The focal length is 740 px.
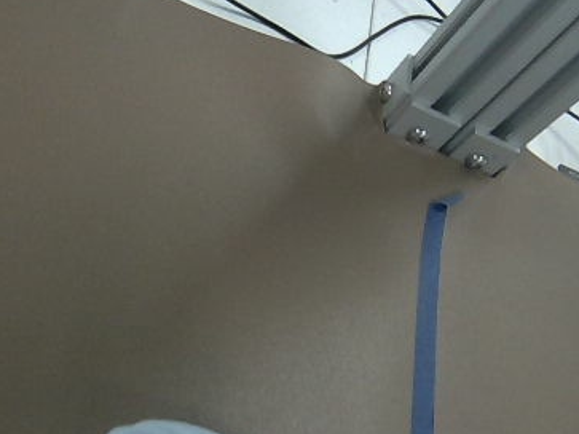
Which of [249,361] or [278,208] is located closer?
[249,361]

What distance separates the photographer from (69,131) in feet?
0.92

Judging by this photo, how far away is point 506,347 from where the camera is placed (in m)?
0.33

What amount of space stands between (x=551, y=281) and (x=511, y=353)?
0.166 feet

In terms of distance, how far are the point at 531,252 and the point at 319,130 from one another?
0.411 ft

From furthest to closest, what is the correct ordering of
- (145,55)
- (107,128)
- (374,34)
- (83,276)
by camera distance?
(374,34), (145,55), (107,128), (83,276)

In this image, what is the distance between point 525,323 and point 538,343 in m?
0.01

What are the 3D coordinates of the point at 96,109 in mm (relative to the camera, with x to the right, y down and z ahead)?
(-75, -42, 290)

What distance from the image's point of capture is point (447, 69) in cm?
32.2

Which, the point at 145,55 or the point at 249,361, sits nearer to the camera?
the point at 249,361

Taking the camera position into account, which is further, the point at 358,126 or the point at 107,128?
the point at 358,126

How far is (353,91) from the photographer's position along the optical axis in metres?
0.33

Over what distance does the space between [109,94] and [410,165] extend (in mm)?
132

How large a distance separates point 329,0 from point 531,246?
24.9cm

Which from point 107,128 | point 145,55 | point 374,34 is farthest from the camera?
point 374,34

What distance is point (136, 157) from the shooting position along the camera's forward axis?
0.29 meters

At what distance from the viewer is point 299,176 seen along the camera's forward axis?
306mm

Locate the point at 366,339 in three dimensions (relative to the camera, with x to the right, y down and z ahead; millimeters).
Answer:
(31, 49, 296)

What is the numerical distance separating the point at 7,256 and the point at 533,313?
0.23m

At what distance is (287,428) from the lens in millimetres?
267

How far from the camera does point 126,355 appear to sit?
25.5 centimetres

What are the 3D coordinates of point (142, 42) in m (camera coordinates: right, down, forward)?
(-0.062, -0.074, 0.314)

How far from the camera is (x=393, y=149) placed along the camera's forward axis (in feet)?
1.08
